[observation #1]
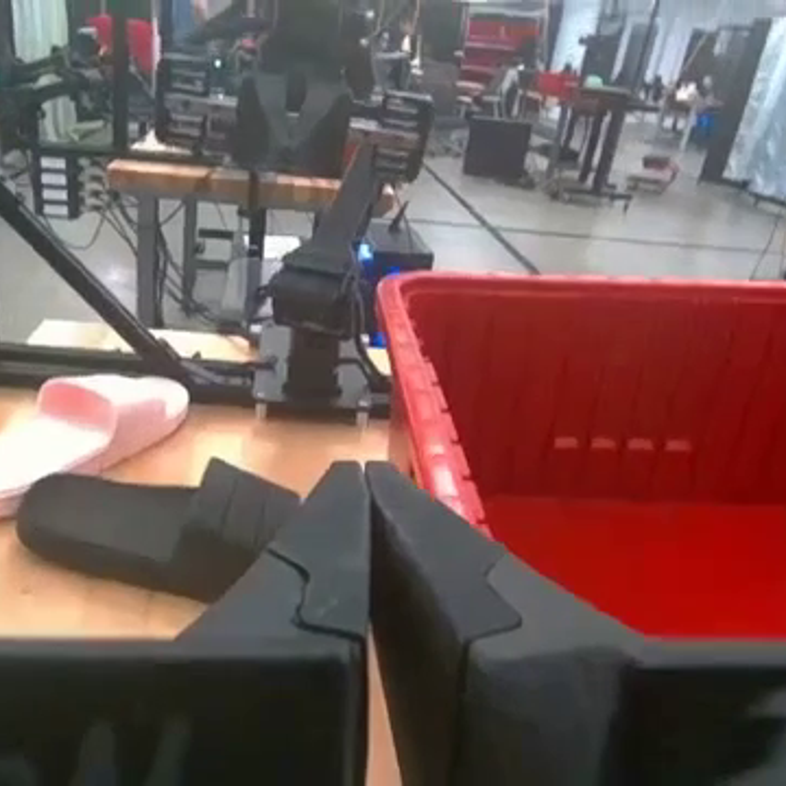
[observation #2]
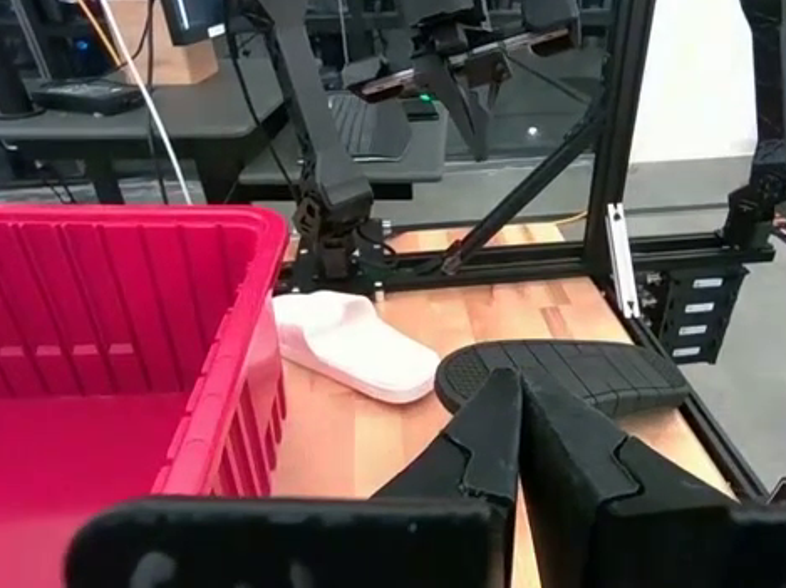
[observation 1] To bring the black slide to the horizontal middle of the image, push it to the right.
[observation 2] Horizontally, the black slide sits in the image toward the right.
